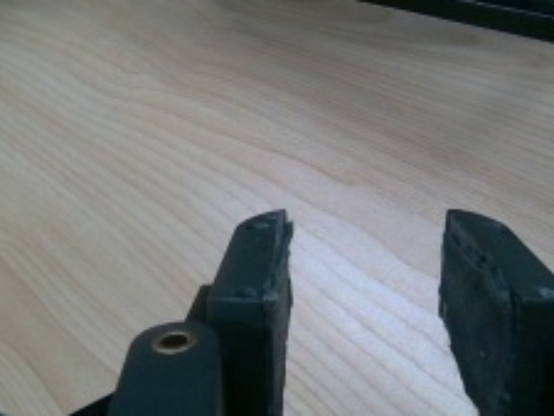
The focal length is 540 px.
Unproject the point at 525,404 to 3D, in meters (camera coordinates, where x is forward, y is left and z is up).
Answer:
(0.074, -0.036, -0.029)

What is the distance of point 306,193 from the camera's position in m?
0.23

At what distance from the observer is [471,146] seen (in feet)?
0.70

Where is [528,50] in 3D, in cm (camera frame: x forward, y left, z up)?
(23.0, -11.2, 7.0)

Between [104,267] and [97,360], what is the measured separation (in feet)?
0.14

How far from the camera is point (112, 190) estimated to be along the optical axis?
0.874 ft

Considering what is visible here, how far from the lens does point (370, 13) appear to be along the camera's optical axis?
0.28 m

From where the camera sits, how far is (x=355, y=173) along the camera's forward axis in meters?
0.22

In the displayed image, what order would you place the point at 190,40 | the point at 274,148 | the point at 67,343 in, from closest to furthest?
the point at 67,343
the point at 274,148
the point at 190,40

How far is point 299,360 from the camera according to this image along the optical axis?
0.19 meters

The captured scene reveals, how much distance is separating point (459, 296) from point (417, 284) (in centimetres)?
9.5

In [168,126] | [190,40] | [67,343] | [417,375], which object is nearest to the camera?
[417,375]

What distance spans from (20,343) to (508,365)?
216 mm

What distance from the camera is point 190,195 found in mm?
248

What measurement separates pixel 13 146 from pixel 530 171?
271 mm

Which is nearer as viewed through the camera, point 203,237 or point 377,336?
point 377,336

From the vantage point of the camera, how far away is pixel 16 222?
276mm

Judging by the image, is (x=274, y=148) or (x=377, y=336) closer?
(x=377, y=336)

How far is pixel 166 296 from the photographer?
22.1cm

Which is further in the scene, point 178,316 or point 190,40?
point 190,40

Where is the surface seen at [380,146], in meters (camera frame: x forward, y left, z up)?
(0.228, -0.045, 0.026)

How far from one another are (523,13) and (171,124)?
0.575 feet
